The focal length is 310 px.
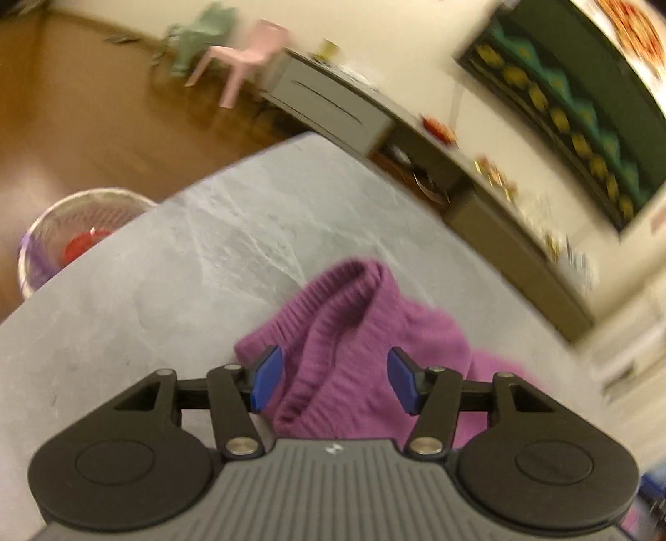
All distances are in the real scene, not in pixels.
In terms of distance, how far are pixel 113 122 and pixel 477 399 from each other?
1449 millimetres

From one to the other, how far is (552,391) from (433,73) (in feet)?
5.172

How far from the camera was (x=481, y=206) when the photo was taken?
1279mm

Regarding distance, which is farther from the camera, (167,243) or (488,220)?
(488,220)

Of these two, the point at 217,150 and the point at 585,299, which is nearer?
the point at 217,150

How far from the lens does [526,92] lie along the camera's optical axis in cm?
110.5

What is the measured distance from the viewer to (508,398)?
0.244 ft

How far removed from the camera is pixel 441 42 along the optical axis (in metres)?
1.180

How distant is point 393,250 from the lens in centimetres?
38.7

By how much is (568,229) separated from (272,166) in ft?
6.155

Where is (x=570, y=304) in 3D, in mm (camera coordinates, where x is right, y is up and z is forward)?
(1304, -106, 1363)

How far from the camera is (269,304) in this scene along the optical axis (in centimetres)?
23.4

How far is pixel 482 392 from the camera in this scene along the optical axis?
88 mm

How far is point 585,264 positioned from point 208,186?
6.917 ft

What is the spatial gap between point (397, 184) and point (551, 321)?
1.177 meters

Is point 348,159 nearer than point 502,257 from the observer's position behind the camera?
Yes

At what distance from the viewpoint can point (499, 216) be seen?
129.3 cm

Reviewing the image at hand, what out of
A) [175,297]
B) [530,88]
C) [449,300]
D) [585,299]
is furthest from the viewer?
[585,299]

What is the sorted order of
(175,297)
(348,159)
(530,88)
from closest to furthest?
(175,297) → (348,159) → (530,88)

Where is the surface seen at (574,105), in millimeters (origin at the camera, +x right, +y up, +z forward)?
(1217, 907, 1022)

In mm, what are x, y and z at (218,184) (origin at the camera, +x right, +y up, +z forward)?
(-117, 101, 288)

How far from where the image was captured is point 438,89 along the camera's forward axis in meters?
1.345

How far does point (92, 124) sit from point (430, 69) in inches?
63.78
